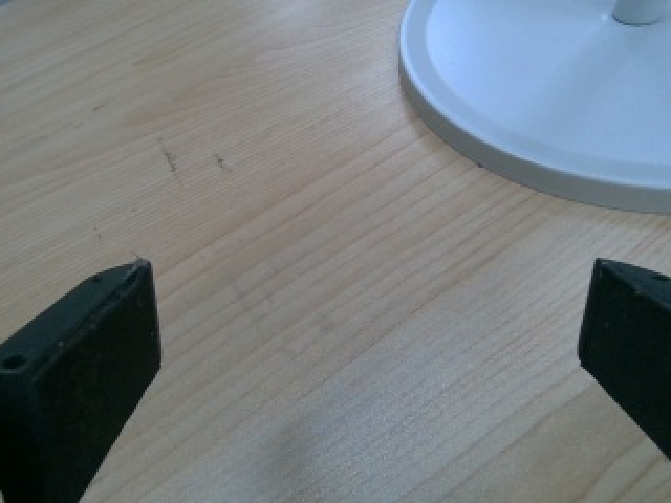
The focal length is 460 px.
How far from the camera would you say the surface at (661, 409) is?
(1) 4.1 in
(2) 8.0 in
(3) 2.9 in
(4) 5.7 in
(3) 2.9 in
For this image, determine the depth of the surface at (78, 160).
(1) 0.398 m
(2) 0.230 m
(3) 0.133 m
(2) 0.230 m
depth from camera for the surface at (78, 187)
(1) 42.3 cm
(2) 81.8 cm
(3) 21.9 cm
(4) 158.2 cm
(3) 21.9 cm
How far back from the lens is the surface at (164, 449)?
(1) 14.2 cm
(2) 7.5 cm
(1) 14.2 cm
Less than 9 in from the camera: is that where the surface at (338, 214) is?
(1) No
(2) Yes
(2) Yes
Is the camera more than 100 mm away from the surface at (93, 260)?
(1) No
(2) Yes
(2) Yes
